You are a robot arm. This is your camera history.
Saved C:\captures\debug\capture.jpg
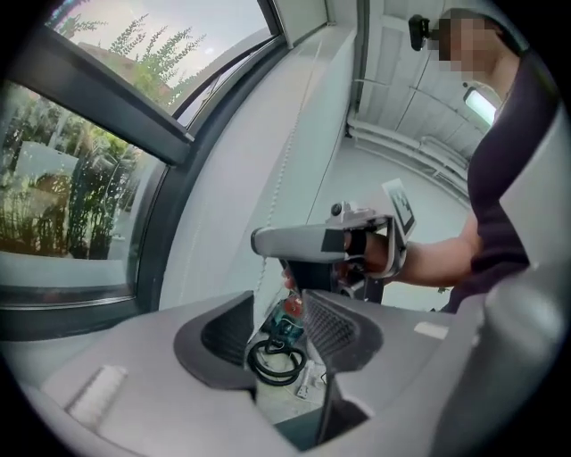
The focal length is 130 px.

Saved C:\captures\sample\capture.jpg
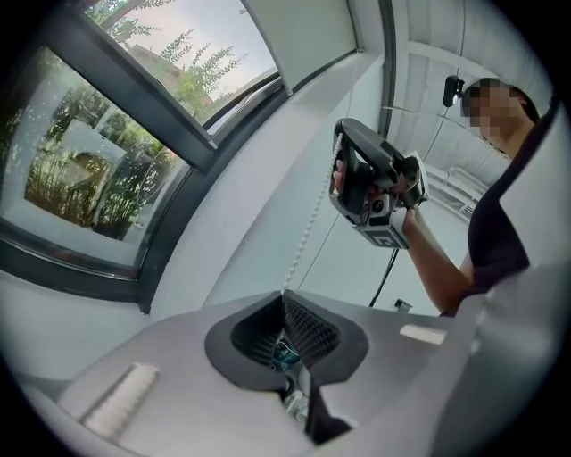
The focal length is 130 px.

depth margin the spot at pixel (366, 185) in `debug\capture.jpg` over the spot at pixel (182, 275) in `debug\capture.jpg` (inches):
51.7
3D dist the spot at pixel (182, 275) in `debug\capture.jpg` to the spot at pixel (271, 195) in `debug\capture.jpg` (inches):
12.9
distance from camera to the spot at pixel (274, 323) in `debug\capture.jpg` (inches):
43.4
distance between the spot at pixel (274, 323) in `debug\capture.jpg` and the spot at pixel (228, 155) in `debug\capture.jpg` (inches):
53.4
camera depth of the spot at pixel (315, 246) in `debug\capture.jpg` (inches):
4.0
